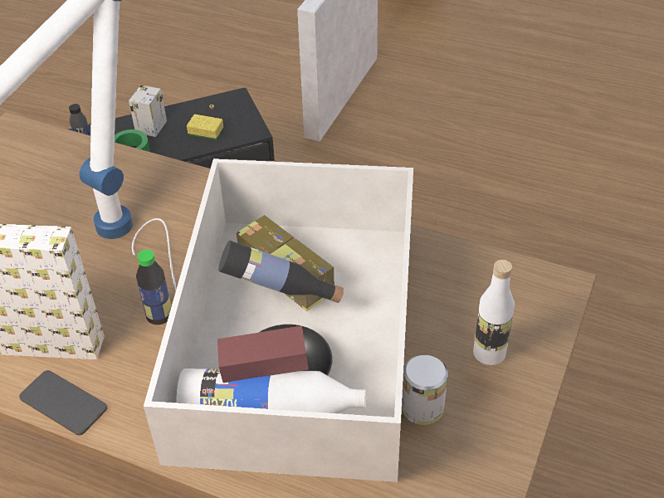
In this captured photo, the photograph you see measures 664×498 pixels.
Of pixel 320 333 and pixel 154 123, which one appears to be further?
pixel 154 123

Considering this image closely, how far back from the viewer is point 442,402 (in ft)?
5.261

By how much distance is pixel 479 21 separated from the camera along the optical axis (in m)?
4.078

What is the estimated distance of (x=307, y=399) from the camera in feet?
5.027

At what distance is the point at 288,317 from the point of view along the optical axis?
1.805 meters

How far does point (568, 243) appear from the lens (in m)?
3.114

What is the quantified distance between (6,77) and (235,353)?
62.9cm

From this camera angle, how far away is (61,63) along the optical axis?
12.854 feet

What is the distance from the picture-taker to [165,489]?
8.203ft

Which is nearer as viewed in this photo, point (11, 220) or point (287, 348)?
point (287, 348)

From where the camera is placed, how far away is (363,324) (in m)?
1.789

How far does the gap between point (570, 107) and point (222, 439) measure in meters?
2.538

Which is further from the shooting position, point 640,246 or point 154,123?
point 640,246

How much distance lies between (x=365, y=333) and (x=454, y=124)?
194.8 centimetres

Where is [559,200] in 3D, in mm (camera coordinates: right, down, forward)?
(788, -169, 3263)

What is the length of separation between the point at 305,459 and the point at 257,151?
4.393ft

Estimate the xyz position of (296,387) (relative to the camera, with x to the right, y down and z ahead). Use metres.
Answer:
(-0.058, 0.227, 1.541)
